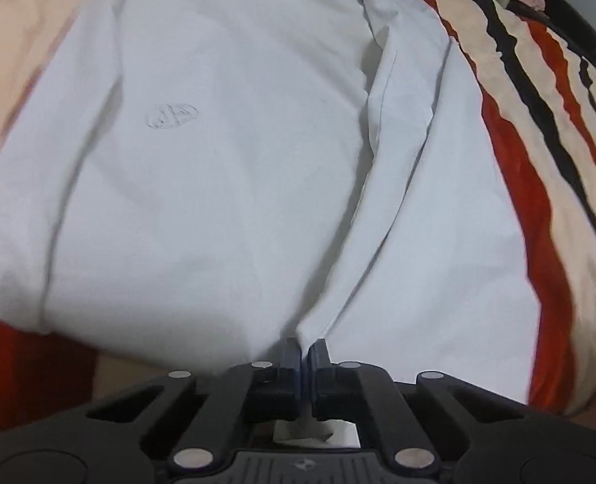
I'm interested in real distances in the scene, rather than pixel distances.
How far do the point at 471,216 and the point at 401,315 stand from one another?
0.10m

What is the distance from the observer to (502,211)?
0.25 metres

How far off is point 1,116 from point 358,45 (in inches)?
11.01

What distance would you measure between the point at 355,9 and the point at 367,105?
0.14 meters

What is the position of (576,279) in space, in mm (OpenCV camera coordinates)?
(279, 35, 300)

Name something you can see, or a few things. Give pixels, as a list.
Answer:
- white shirt (221, 149)

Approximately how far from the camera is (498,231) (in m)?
0.24

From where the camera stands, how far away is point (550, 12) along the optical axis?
1.36 m

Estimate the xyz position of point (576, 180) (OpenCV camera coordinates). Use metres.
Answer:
(0.397, -0.093, 0.426)

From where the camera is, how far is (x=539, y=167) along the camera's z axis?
0.36 metres

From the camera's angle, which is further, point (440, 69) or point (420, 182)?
point (440, 69)

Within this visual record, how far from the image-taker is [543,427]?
0.06 meters

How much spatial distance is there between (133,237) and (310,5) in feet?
0.91

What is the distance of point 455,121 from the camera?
266mm

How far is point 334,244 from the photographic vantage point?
191 mm

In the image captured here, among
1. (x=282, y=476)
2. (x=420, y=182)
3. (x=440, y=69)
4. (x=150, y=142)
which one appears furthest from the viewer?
(x=440, y=69)

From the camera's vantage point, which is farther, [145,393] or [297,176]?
[297,176]

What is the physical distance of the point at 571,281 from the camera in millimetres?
294
